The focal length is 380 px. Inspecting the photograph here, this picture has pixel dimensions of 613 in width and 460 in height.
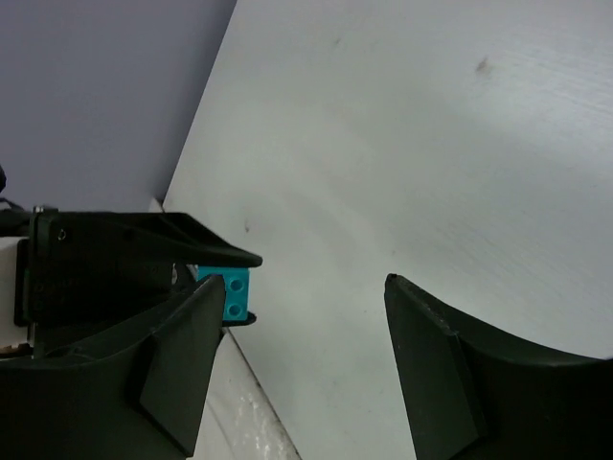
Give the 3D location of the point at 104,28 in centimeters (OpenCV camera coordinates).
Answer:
(-31.6, -31.9, 59.4)

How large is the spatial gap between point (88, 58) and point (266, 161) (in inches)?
14.08

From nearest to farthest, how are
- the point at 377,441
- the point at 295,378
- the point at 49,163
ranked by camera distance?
the point at 377,441
the point at 295,378
the point at 49,163

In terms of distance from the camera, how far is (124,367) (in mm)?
71

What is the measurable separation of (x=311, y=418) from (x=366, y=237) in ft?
0.70

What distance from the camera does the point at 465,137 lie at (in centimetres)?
32.2

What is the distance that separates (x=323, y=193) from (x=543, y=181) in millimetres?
227

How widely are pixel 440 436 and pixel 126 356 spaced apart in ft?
0.24

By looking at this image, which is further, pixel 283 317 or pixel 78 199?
pixel 78 199

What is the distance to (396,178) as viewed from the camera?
1.212 ft

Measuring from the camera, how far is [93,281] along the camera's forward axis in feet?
0.74

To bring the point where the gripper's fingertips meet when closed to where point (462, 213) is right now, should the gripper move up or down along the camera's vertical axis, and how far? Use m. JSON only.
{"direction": "up", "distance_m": 0.034}

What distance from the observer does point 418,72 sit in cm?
36.2

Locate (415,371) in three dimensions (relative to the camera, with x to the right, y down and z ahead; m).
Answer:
(0.032, 0.041, 0.109)

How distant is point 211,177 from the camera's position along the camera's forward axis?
0.64m

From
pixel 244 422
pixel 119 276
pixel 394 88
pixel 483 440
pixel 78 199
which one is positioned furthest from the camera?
pixel 78 199

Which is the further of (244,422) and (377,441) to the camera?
(244,422)

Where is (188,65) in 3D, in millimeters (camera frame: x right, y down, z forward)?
(-212, -301, 693)

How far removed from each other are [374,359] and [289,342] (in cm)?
12.6

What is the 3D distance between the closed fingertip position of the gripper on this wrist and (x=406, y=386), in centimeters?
5.3

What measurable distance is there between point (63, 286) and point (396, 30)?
374 mm

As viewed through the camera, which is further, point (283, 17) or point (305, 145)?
point (283, 17)

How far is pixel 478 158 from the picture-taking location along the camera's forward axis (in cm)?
31.2

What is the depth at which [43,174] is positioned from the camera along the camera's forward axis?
670 millimetres

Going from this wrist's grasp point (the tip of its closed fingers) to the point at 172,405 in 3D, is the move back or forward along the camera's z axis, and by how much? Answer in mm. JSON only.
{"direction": "back", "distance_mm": 54}

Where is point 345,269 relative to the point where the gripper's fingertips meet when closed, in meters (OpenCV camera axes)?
(0.045, 0.024, 0.258)

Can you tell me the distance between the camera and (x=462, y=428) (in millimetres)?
76
